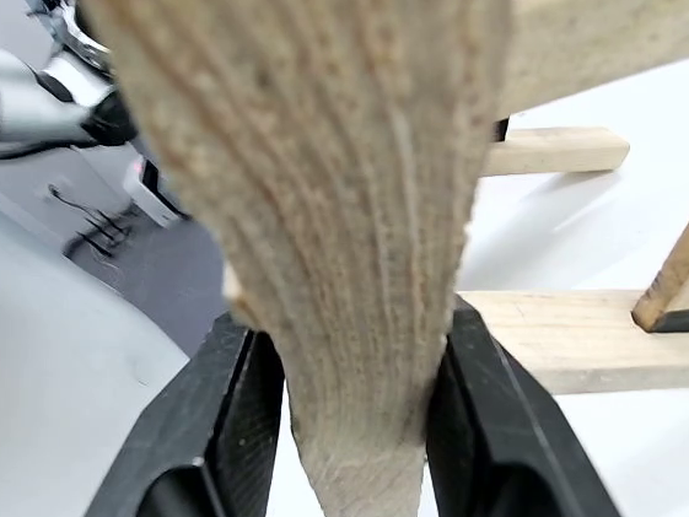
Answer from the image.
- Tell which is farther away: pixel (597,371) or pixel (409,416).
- Pixel (597,371)
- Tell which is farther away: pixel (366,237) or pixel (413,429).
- Pixel (413,429)
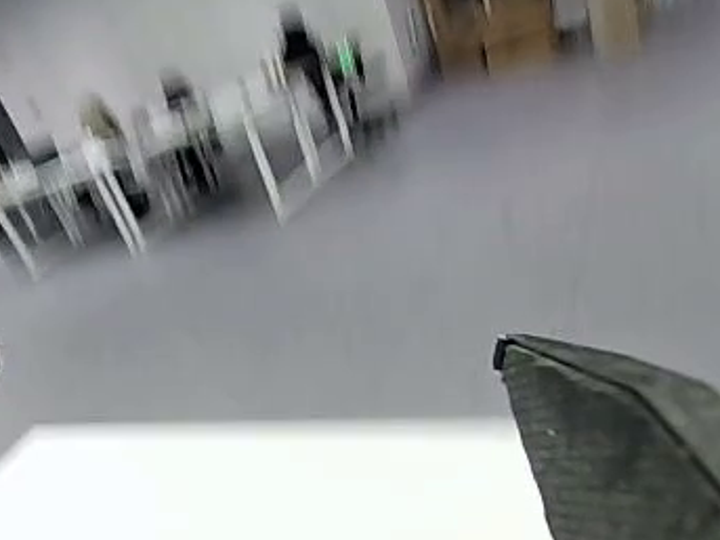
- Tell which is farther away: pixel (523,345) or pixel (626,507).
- Pixel (523,345)
